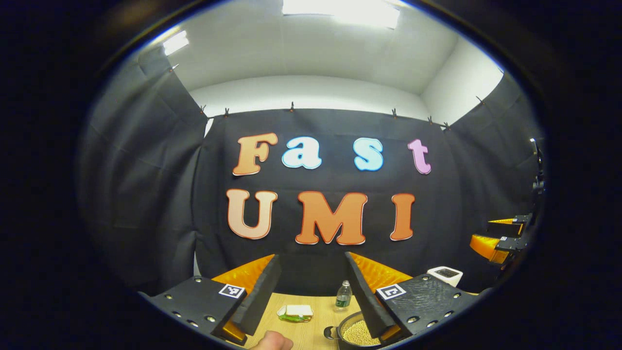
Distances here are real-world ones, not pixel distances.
The vector from the spot at (306,246) to the spot at (315,77) has a length of 237.3 cm.
From the spot at (225,123) to the spot at (287,162) it is 62.6 cm.
The distance between the lens and the spot at (315,77) is 183.7 cm.
The spot at (372,89) sits 182.5 cm from the camera.
Between the spot at (306,246) and the spot at (287,162), the lens is nearest to the spot at (306,246).
